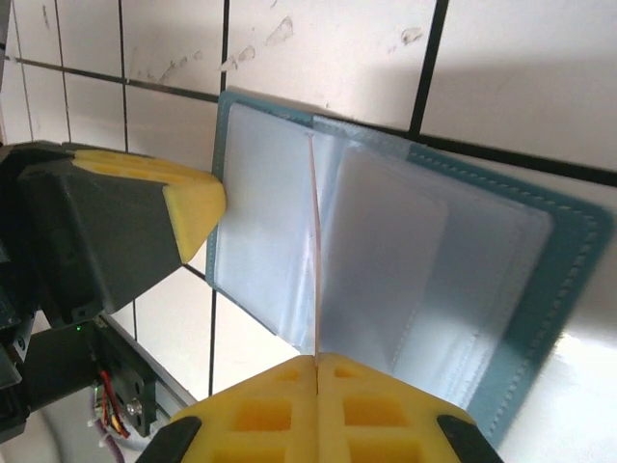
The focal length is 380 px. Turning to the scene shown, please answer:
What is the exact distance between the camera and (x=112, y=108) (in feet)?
0.838

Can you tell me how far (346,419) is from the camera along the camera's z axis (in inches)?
2.68

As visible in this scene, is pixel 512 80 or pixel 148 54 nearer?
pixel 512 80

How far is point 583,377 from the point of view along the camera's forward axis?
105mm

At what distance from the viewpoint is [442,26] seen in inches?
4.37

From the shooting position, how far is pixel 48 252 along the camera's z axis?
140 mm

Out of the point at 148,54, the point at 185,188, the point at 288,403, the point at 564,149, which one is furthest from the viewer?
the point at 148,54

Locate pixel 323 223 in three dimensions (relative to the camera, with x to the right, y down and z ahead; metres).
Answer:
(0.006, -0.005, 0.147)

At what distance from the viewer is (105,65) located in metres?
0.249

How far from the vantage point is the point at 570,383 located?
0.108m

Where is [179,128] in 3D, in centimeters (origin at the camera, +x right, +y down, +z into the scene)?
(-7.1, -5.9, 20.9)

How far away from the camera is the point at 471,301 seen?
0.377 ft

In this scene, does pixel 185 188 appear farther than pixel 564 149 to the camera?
Yes

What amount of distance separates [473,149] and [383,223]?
0.120ft

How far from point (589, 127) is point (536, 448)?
9.6cm

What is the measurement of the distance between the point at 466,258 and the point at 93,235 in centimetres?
13.0

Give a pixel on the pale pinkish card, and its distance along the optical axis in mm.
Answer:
(315, 250), 149 mm

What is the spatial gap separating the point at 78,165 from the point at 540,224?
6.17 inches
